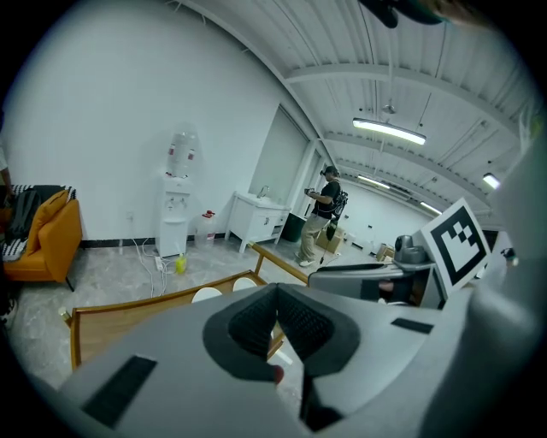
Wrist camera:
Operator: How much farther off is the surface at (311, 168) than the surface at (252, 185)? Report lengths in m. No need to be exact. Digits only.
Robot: 1.5
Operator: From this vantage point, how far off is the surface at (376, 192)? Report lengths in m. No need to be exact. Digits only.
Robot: 4.3
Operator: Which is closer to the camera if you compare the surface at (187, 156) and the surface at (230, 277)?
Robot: surface at (230, 277)
